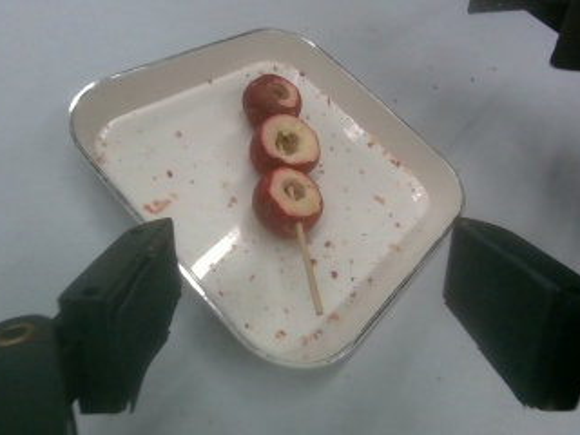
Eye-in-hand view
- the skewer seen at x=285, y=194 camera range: 161mm.
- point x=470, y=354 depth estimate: 179mm.
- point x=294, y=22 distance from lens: 273mm.
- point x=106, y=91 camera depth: 168mm.
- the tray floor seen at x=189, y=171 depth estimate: 176mm.
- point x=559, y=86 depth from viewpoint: 354mm.
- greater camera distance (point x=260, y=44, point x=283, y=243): Point x=260, y=44.
